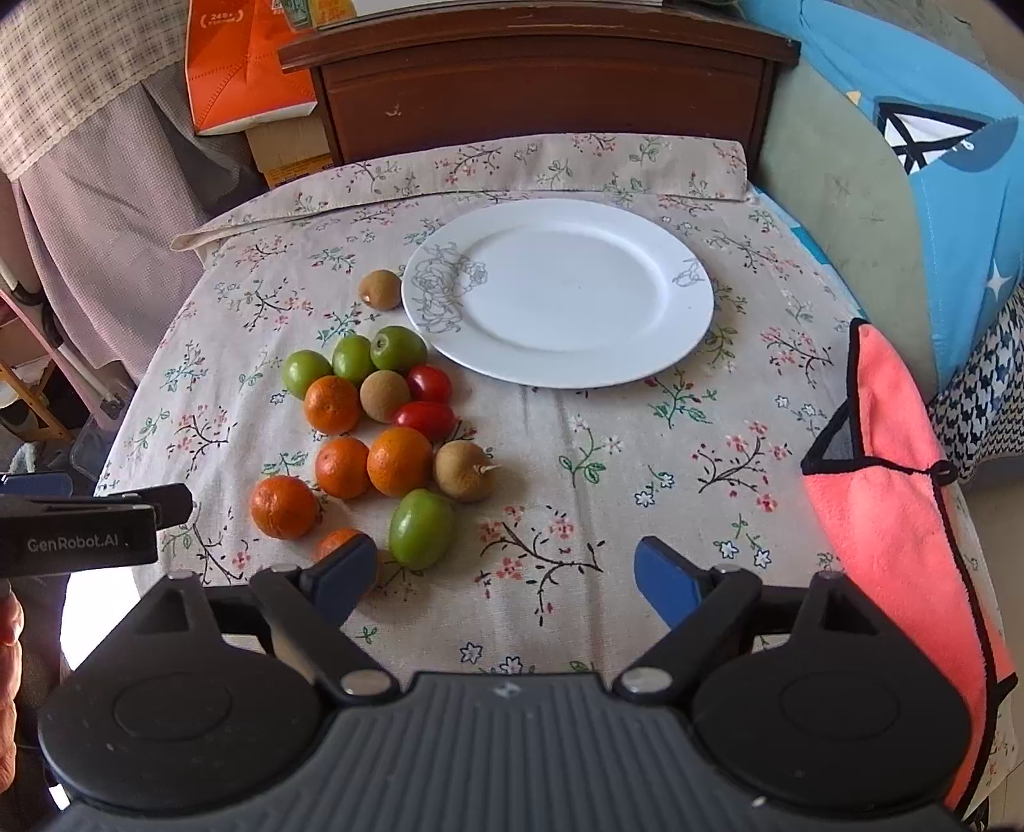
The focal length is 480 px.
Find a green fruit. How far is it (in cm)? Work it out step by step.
Location: (421, 536)
Edge pixels: (403, 566), (439, 495)
Size in the image = √((439 − 403)² + (566 − 495)²) = 80 px
True size ≈ 3.5 cm
Distance from the camera = focal length × true size ÷ size in the image = 480 × 3.5 ÷ 80 = 21.0 cm
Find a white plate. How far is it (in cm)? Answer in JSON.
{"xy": [538, 293], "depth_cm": 30.5}
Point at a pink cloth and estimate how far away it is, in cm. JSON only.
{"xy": [876, 472], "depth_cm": 19.5}
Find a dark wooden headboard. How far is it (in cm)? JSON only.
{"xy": [453, 73], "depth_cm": 34.5}
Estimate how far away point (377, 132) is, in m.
0.389
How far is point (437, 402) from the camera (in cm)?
25.3
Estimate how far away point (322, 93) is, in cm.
35.2
